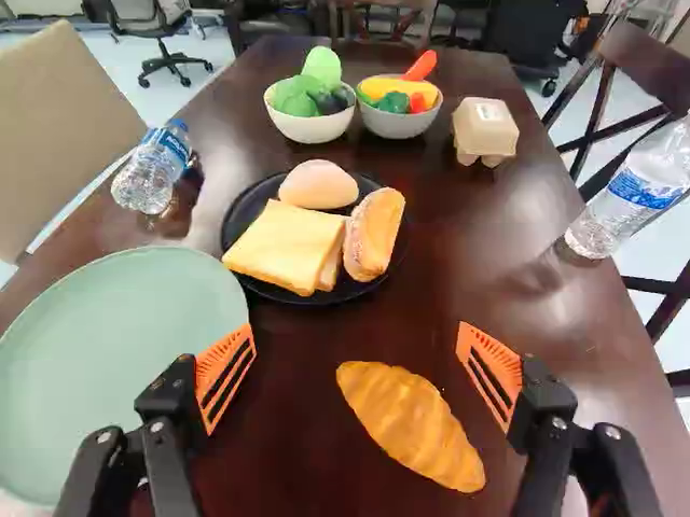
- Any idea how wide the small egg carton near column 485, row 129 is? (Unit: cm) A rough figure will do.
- The small egg carton near column 485, row 129 has a width of 11 cm.
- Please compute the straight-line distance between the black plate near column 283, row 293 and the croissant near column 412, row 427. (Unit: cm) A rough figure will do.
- A string stretched from the black plate near column 283, row 293 to the croissant near column 412, row 427 would measure 19 cm.
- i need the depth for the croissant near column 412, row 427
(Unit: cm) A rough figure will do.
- The croissant near column 412, row 427 is at a depth of 20 cm.
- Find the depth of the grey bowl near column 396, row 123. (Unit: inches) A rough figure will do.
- The grey bowl near column 396, row 123 has a depth from the camera of 18 in.
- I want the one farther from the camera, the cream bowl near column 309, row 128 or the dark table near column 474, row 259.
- Between the dark table near column 474, row 259 and the cream bowl near column 309, row 128, the one that lies farther from the camera is the cream bowl.
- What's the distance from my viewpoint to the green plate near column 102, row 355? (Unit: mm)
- From where the picture was taken, the green plate near column 102, row 355 is about 259 mm away.
